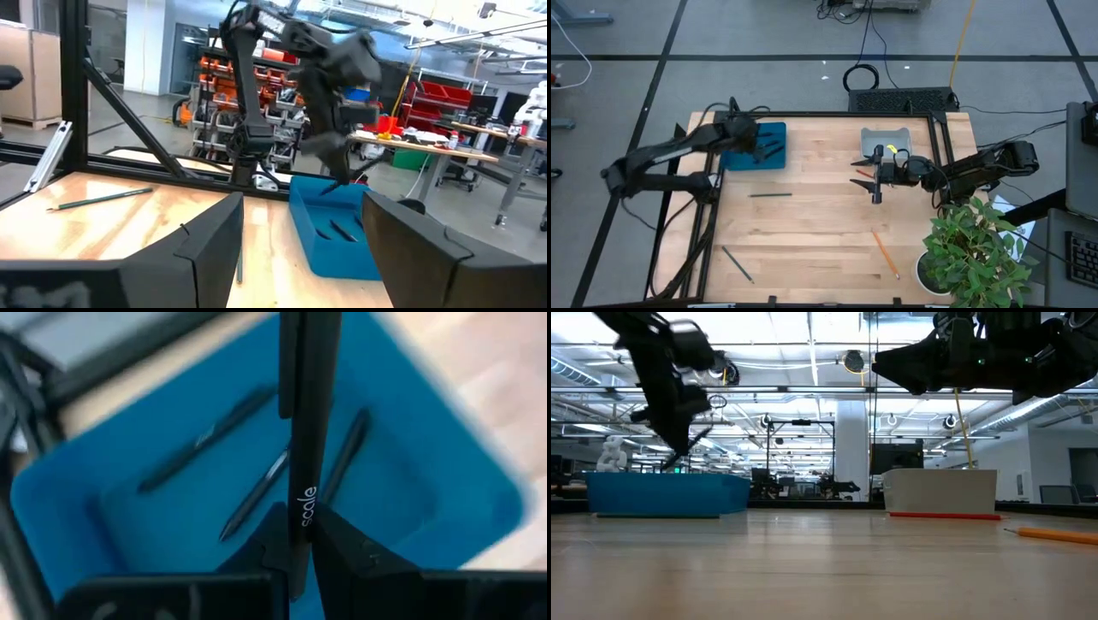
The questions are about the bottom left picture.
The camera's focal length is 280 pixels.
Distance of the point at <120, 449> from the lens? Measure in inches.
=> About 8.5in.
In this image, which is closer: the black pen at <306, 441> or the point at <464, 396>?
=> The black pen at <306, 441>.
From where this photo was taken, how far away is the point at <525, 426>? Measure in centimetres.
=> About 22.9cm.
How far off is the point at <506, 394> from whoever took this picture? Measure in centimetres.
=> About 23.5cm.
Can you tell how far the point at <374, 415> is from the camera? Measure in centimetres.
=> About 23.7cm.
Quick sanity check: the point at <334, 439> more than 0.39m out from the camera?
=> No.
